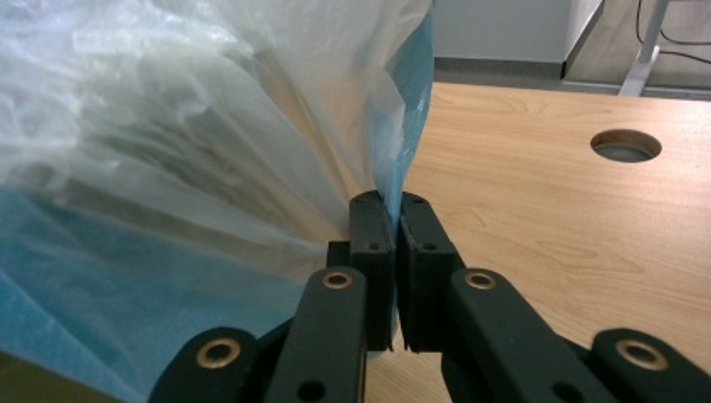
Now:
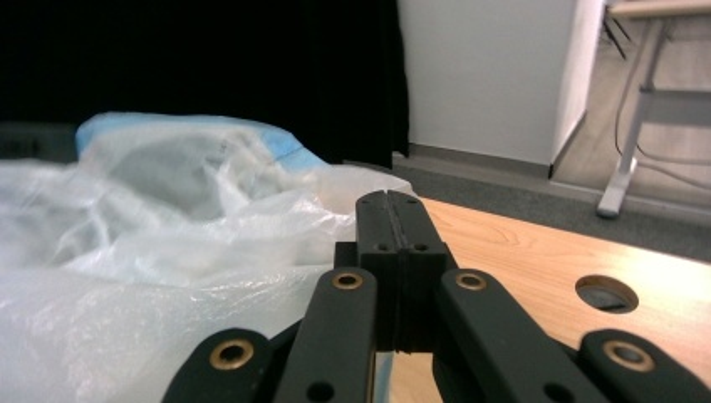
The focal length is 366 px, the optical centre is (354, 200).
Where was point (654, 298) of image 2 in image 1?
[681, 142]
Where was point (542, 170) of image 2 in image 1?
[554, 70]
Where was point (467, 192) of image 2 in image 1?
hidden
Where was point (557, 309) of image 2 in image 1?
[571, 166]
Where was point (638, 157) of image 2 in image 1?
[661, 43]
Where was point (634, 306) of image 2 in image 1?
[656, 154]
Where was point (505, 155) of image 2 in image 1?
[514, 57]
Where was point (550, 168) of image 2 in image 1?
[563, 66]
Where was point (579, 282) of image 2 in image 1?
[595, 140]
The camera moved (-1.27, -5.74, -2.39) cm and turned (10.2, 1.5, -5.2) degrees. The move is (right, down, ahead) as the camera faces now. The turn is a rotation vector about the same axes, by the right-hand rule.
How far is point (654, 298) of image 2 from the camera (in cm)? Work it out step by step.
Same point in image 1: (681, 142)
Lens distortion: small
Without the rotation = (681, 142) rotated by (-10.2, -1.5, 5.2) degrees = (663, 237)
Disparity in y = 237 - 298 = -61 px
Pixels from centre = 237 - 200 = 37 px
Depth = (focal length * move down - pixels from centre * move ahead) / disparity = (366 * (-5.74) - 37 * (-2.39)) / (-61) = (-2100.84 - (-88.43)) / (-61) = -2012.41 / (-61) = 33.0 cm
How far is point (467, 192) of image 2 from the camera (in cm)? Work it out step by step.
Same point in image 1: hidden, so can't triangulate
Depth: about 167.7 cm
